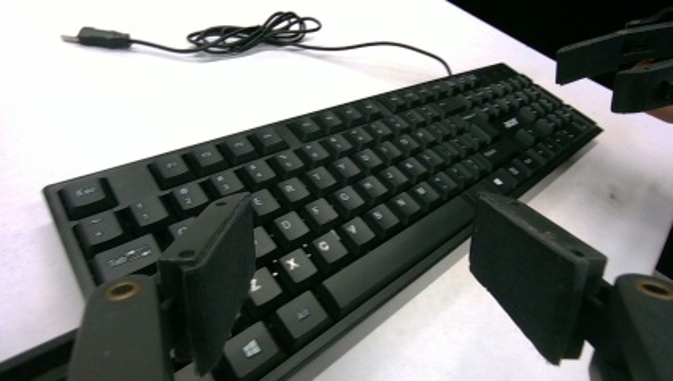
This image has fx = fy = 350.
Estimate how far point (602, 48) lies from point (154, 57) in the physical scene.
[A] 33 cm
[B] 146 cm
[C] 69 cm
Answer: [A]
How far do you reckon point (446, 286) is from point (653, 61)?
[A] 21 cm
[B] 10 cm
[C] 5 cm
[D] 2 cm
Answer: [A]
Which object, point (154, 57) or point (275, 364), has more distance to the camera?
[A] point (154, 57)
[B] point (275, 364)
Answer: [A]
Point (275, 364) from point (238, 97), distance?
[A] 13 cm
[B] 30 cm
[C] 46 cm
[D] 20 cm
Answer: [D]
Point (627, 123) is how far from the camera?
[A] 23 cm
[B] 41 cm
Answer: [B]
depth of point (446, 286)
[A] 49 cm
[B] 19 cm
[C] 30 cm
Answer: [B]
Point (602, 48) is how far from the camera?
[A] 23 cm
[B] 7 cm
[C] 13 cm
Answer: [A]
